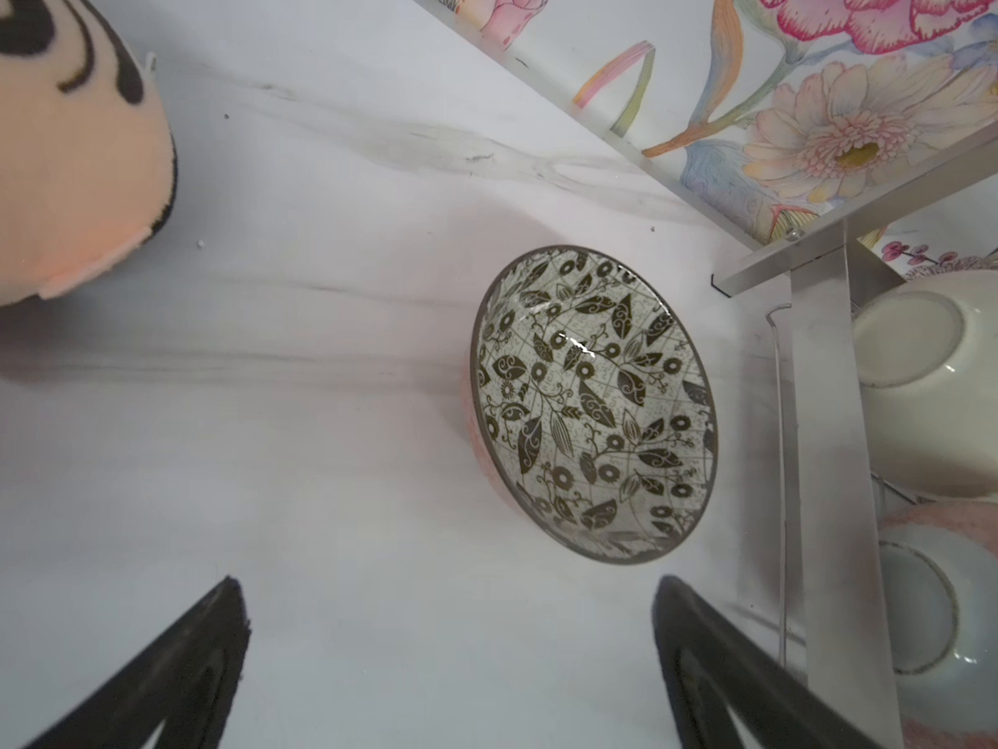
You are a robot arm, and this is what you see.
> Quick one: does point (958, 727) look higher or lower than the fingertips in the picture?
Lower.
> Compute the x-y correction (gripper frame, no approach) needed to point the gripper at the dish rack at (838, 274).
8.9 in to the right, 0.9 in up.
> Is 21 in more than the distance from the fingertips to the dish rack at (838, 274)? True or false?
True.
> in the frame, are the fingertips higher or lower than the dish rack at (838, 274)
Lower.
